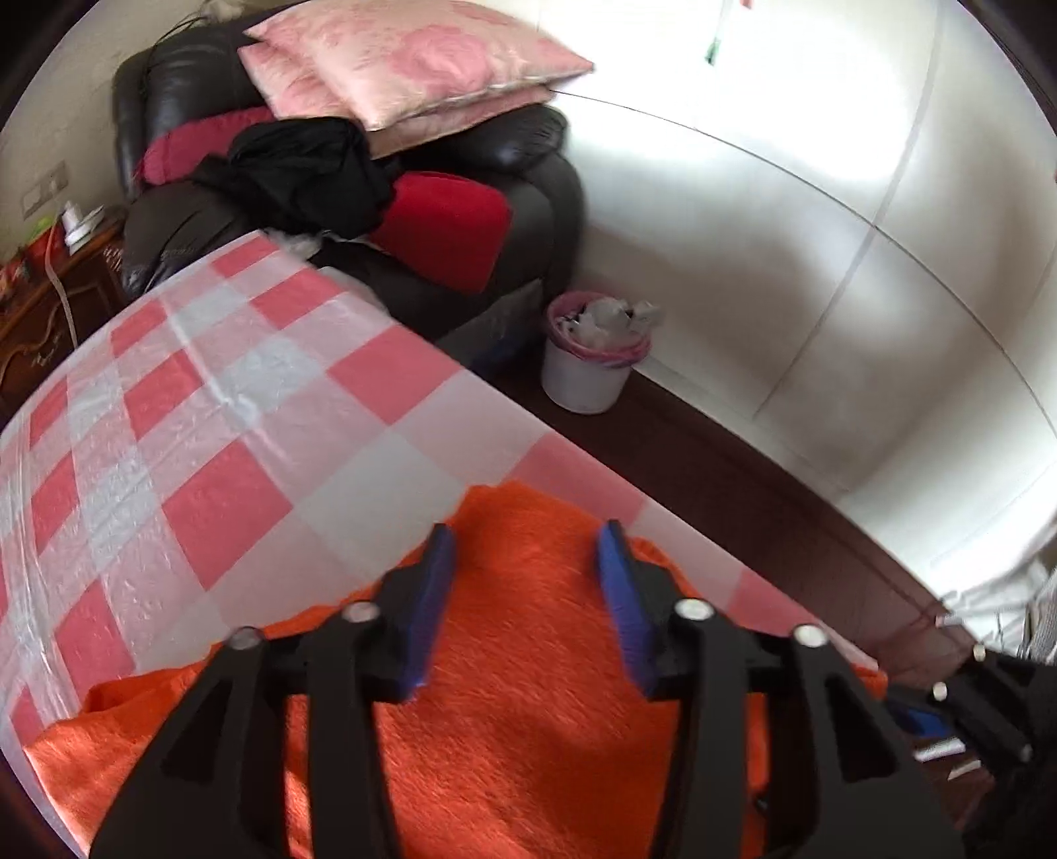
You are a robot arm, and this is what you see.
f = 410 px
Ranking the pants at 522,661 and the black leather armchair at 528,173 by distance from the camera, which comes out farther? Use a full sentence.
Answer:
Given the pants at 522,661 and the black leather armchair at 528,173, the farther one from the lens is the black leather armchair.
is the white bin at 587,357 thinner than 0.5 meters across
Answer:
Yes
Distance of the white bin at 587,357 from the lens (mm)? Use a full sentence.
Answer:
In camera coordinates, the white bin at 587,357 has a depth of 812 millimeters.
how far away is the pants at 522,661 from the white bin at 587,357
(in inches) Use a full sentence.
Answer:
The 3D distance between the white bin at 587,357 and the pants at 522,661 comes to 30 inches.
